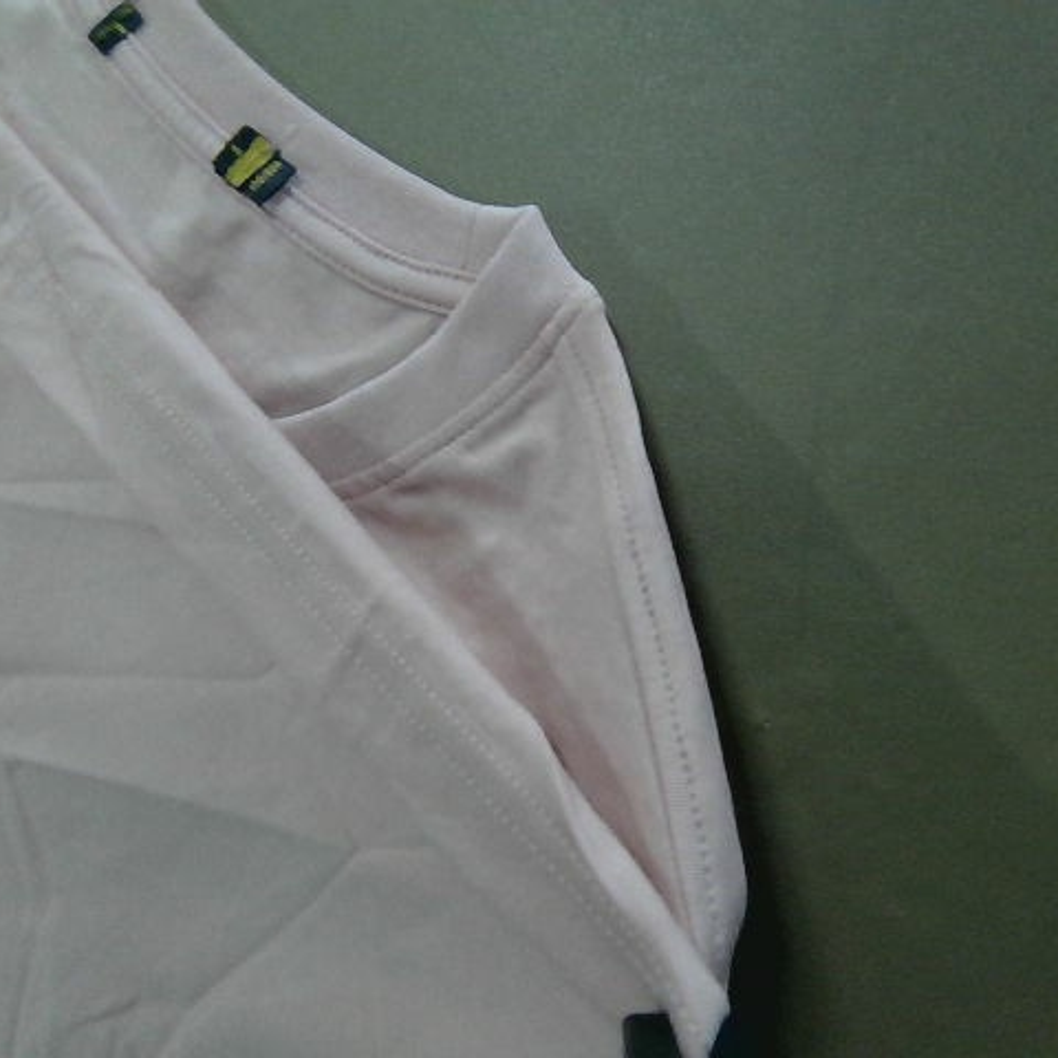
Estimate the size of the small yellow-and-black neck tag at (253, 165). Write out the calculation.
Physical span ≈ 1.2 cm
Edges: (233, 186), (274, 145)
Span in pixels = sqrt((274 - 233)^2 + (186 - 145)^2) = 58 px
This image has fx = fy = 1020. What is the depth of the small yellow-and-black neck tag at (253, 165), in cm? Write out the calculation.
Depth = focal length * physical span / span in pixels = 1020 * 1.2 / 58 = 21.1 cm
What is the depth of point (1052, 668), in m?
0.180
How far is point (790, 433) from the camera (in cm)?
19.2
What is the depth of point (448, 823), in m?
0.190
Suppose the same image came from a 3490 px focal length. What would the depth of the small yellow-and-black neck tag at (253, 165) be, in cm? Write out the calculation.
Depth = focal length * physical span / span in pixels = 3490 * 1.2 / 58 = 72.2 cm
